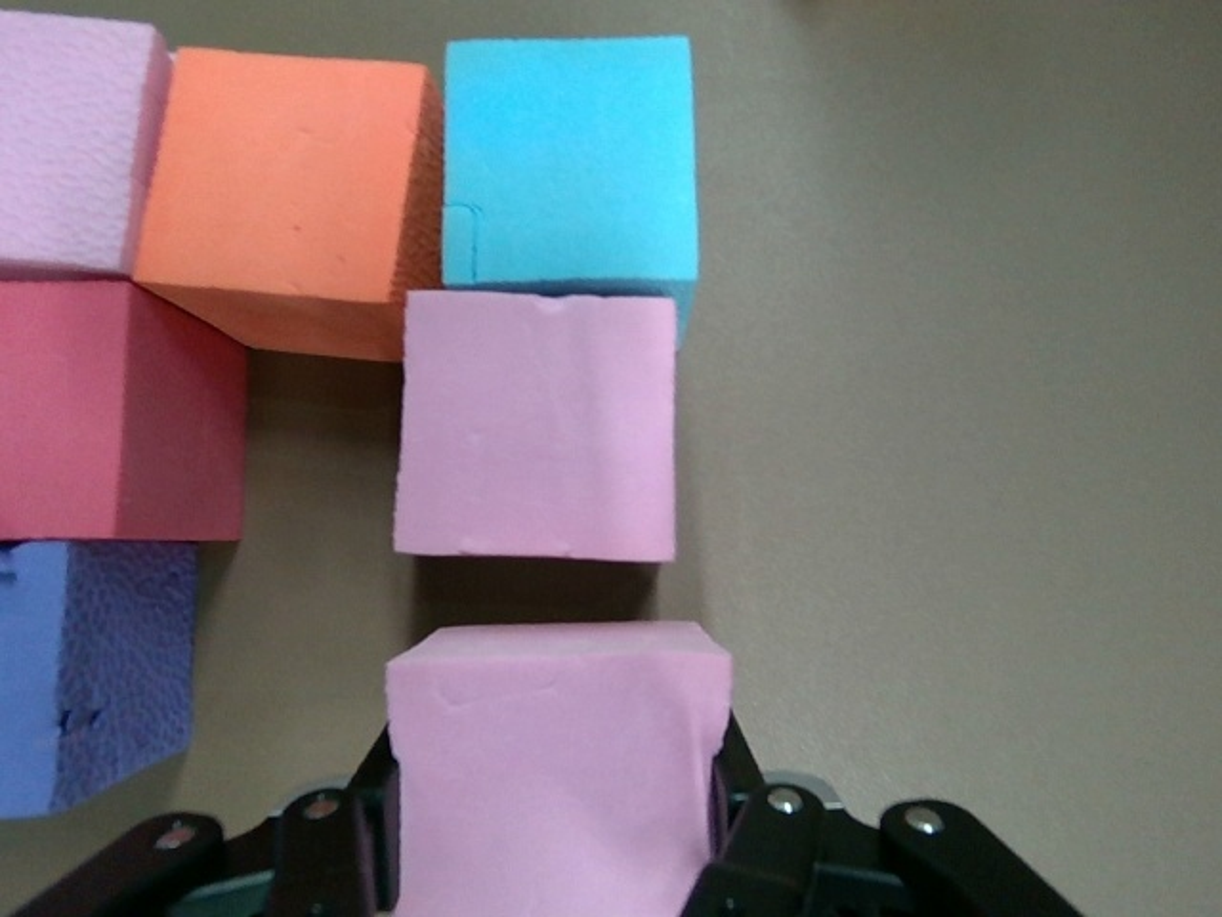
[request] If this image were mirrored top-to-bottom, would the light blue block @ column 569, row 132 then be to the left or right of the purple block @ column 83, row 81?
[reply] right
[request] If motion from the light blue block @ column 569, row 132's position to the orange block @ column 291, row 230's position continued one more equal step, would it end up to the left or right of the orange block @ column 291, row 230?
[reply] left
[request] Discarding the one that sits lower in the picture, which of the orange block @ column 291, row 230 or the pink block @ column 121, row 390 is kept?
[reply] the orange block
[request] If the orange block @ column 291, row 230 were dragged vertically to the bottom of the photo, would the bottom-right quarter contain it?
[reply] no
